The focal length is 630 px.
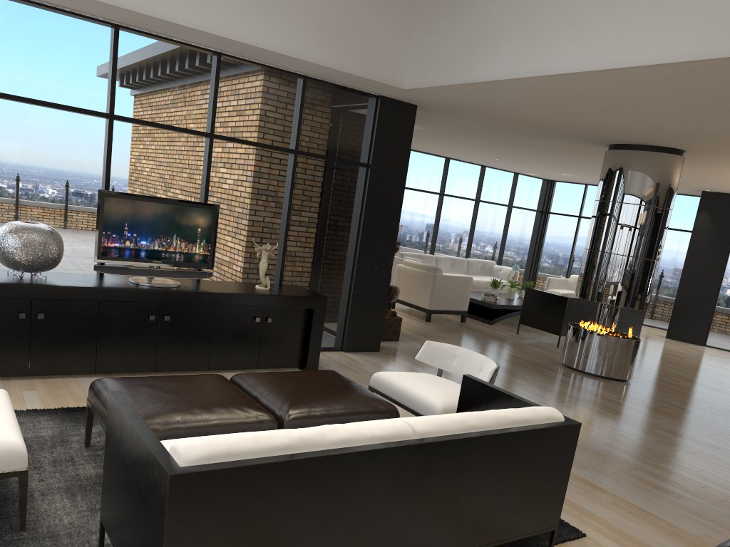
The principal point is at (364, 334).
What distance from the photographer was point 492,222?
13.4 metres

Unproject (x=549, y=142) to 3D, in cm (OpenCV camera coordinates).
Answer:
(235, -244, 801)

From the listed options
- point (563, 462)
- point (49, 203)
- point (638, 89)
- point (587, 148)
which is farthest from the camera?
point (587, 148)

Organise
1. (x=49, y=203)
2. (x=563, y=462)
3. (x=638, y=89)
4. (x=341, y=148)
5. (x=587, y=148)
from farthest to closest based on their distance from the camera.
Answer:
1. (x=587, y=148)
2. (x=341, y=148)
3. (x=49, y=203)
4. (x=638, y=89)
5. (x=563, y=462)

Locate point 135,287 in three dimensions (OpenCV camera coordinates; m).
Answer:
(-1.80, -0.36, 4.93)

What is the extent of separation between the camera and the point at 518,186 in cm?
1355

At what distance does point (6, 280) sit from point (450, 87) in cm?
389

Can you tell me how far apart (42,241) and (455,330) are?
6076 millimetres

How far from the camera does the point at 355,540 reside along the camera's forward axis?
2432mm

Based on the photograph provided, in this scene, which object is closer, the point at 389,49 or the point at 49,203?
the point at 49,203

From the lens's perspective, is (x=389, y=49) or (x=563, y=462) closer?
(x=563, y=462)

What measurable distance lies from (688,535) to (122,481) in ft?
10.6

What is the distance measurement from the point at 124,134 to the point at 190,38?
0.96 metres

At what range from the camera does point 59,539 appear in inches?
109

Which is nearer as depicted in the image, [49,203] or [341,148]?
[49,203]

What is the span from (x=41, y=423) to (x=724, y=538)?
4238 millimetres

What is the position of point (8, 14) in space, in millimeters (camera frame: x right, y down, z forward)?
(-2625, -2355, 4640)

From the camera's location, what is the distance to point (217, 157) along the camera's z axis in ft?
18.9

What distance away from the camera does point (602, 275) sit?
24.6 ft

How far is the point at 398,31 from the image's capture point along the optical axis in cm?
574

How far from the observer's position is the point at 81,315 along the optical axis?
4778 millimetres

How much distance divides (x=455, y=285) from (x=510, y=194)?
15.1 feet

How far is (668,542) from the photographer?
362cm
